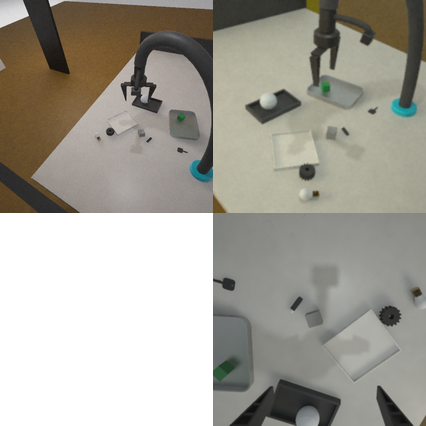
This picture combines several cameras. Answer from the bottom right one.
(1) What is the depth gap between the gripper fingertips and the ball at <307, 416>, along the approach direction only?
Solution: 17.7 cm
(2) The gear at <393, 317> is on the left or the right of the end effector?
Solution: right
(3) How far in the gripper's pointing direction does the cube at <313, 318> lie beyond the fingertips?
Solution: 20.2 cm
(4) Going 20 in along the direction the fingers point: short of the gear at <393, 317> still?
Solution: no
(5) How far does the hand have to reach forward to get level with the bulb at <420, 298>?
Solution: 21.1 cm
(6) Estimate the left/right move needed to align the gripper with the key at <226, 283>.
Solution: 22.8 cm left
